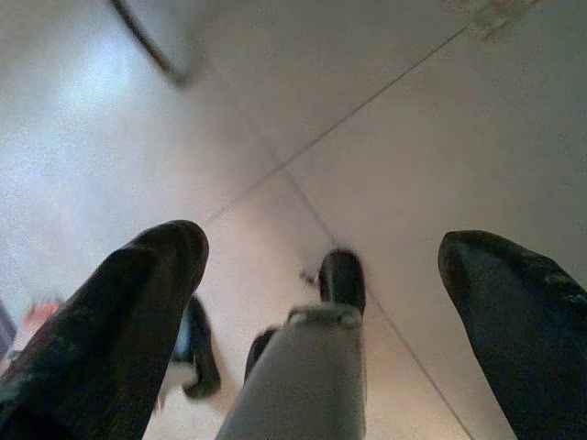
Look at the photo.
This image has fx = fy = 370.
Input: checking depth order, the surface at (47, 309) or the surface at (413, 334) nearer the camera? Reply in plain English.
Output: The nearer one is the surface at (413, 334).
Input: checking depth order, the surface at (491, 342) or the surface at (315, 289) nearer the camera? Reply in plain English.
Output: The nearer one is the surface at (491, 342).
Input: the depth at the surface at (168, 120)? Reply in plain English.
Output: Around 67.0 centimetres.
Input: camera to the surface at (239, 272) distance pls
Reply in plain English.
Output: I'd say 64.8 centimetres.
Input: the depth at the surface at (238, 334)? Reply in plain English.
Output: I'd estimate 64.6 centimetres.
